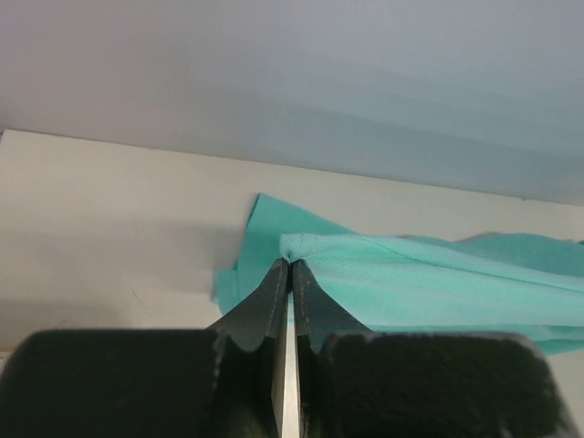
**Question:** Checking: how far is the point at x=356, y=181 from my camera right now?
**Answer:** Roughly 479 mm.

**Question:** Determine whether the point at x=145, y=138 is positioned at a distance of less than 200 mm from the camera.
**Answer:** No.

**Question:** What's the distance from my viewpoint to the point at x=240, y=248?
**Answer:** Roughly 422 mm.

